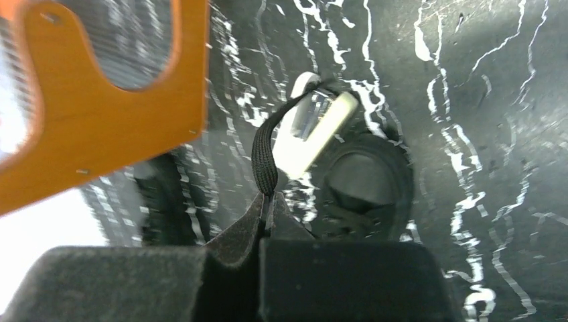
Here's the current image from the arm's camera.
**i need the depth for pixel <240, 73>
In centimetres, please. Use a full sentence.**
The distance between the lens and pixel <240, 73> is 32.5 centimetres.

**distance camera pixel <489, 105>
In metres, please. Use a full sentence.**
From where the picture was taken, pixel <489, 105> is about 0.220 metres away.

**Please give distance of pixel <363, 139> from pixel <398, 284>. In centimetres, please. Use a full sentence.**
The real-world distance between pixel <363, 139> and pixel <398, 284> is approximately 23.5 centimetres.

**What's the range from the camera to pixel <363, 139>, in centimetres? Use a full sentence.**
Pixel <363, 139> lies at roughly 25.6 centimetres from the camera.

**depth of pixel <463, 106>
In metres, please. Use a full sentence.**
Pixel <463, 106> is at a depth of 0.229 metres.

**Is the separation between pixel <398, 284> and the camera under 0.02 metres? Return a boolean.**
False

